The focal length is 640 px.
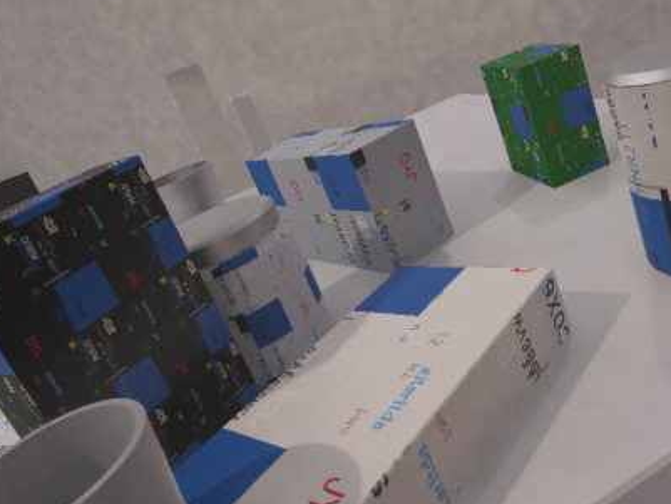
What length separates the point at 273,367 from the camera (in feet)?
1.24

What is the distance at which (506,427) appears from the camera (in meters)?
0.27

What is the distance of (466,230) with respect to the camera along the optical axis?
477 mm

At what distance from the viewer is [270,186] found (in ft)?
1.77

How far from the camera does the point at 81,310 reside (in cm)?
28.6

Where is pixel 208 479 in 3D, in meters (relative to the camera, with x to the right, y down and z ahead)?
(-0.049, 0.089, 0.261)

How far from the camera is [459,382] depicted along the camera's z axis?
0.25 metres

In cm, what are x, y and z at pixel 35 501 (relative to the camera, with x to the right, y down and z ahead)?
(-10.0, 8.3, 23.0)

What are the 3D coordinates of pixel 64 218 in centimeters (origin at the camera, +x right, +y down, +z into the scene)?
(-11.5, -1.5, 28.2)

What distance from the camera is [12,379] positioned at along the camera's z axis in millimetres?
269

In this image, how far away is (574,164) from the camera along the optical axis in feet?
1.56

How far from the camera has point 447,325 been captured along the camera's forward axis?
0.955 ft
